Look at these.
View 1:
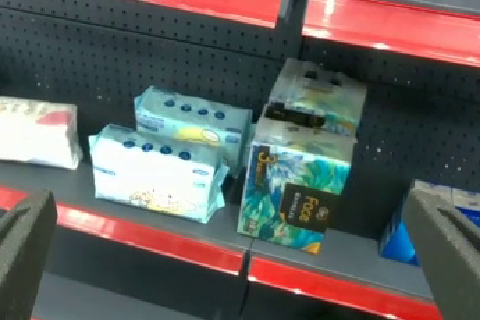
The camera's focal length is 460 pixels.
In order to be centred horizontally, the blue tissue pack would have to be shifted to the right.
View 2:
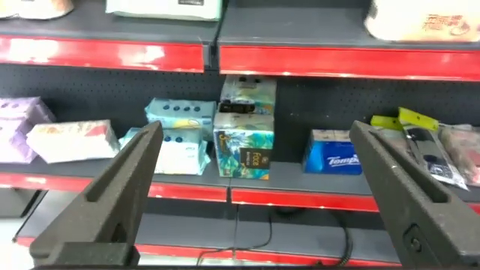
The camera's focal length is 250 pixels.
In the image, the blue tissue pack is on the right.
